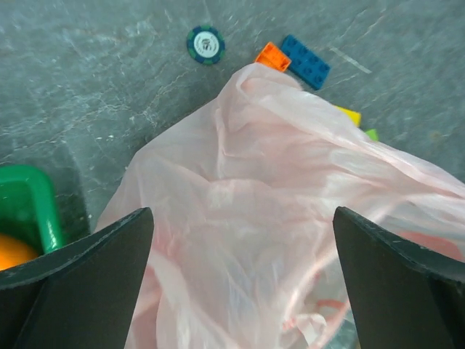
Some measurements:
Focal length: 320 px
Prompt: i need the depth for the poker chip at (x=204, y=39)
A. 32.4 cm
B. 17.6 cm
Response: A

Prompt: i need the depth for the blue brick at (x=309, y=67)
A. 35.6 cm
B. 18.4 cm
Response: A

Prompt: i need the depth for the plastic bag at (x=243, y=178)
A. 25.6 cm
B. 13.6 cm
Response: A

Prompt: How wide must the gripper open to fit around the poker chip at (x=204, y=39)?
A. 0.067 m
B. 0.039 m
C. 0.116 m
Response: B

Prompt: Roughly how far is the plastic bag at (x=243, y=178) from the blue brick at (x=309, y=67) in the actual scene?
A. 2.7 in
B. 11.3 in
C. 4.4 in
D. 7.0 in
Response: D

